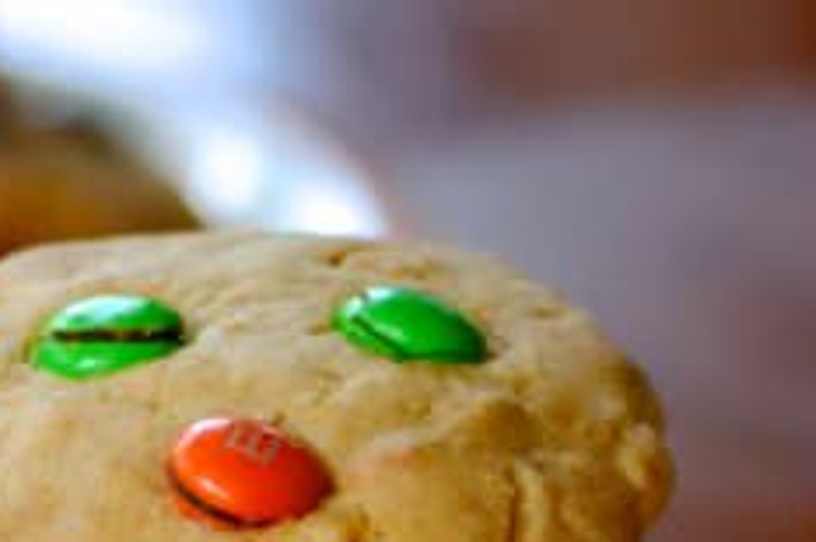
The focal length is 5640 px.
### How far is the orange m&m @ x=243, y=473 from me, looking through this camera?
47.3 cm.

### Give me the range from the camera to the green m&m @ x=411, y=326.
49.1 cm.

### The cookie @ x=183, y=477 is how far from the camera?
47.5 cm.

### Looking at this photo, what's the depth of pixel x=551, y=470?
48.1 cm.

